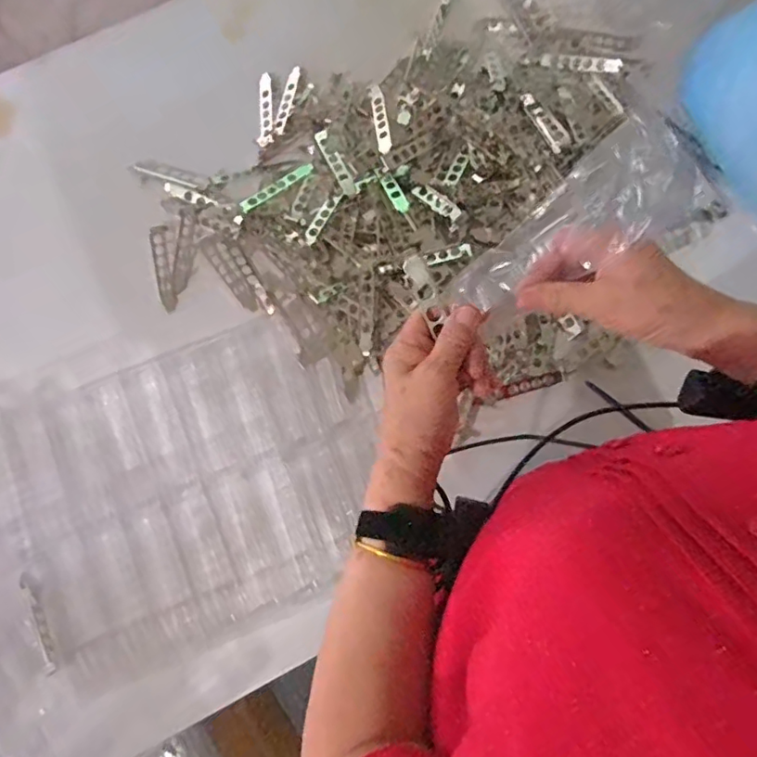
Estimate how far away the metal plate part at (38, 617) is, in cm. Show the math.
Edges: (24, 573), (54, 672)
Real span ≈ 11.9 cm
Span in the image = sqrt((54 - 24)^2 + (672 - 573)^2) = 103 px
Focal length ≈ 540 px
Distance from the camera = focal length * real span / span in the image = 540 * 11.9 / 103 = 62.4 cm
